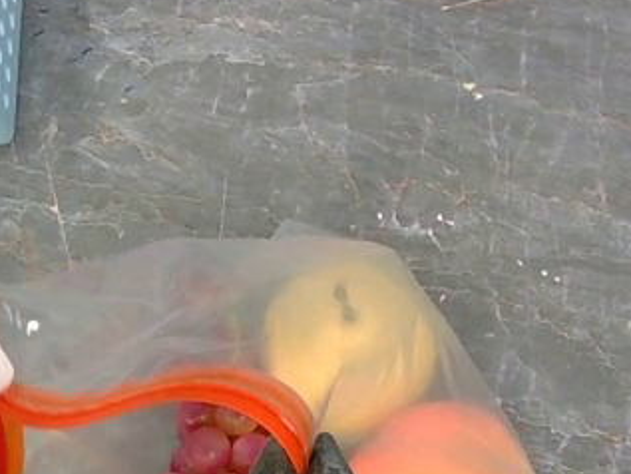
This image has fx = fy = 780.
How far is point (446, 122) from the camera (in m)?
0.416
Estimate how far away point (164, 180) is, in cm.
39.9
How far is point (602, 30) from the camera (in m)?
0.434
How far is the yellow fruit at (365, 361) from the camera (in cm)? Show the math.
Actual span ~ 7.7 cm
Edge pixels: (305, 275), (399, 409)
Span in pixels = sqrt((399 - 305)**2 + (409 - 275)**2) = 164 px
Depth = focal length * actual span / span in pixels = 780 * 7.7 / 164 = 36.6 cm
